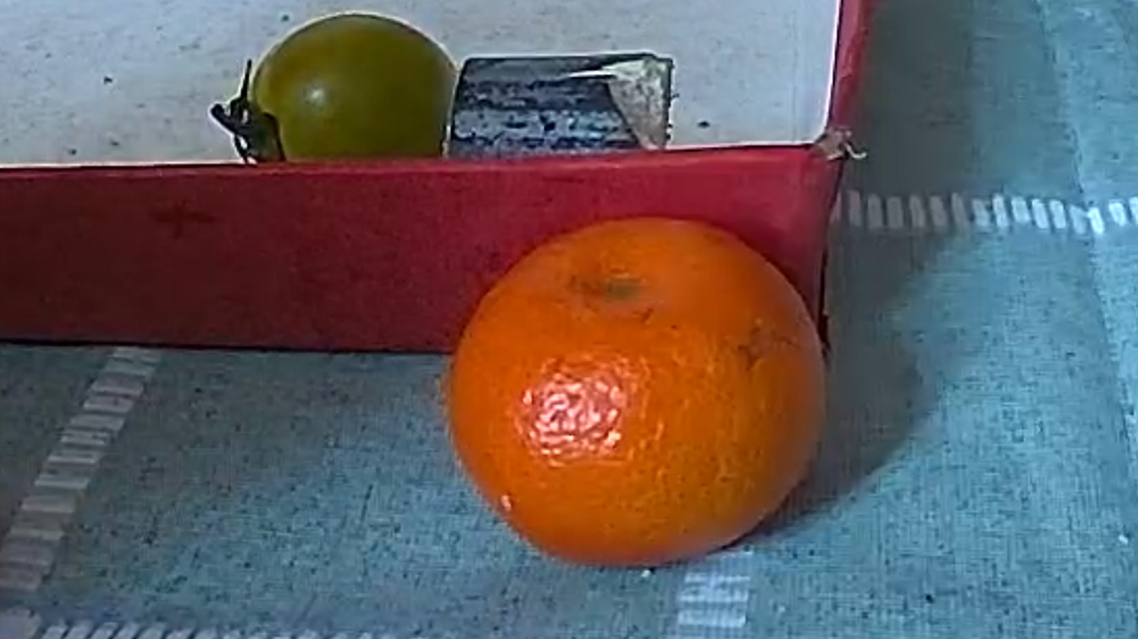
Q: Fingers open to 3 in. Is the large orange located at (636, 389) too wide for them?
A: no
Q: Considering the location of the large orange located at (636, 389), what displacement along the camera's left/right, up/down and forward/back would the green tomato located at (351, 88) need to reach it?
A: 1.8 in to the right / 1.8 in down / 2.4 in back
Q: Up or down in the image: which way must the box located at (82, 249) move to reach the large orange located at (636, 389)?
A: down
Q: Using the green tomato located at (351, 88) as the anchor, say whether the box located at (82, 249) is right or left of it in the image.
A: left
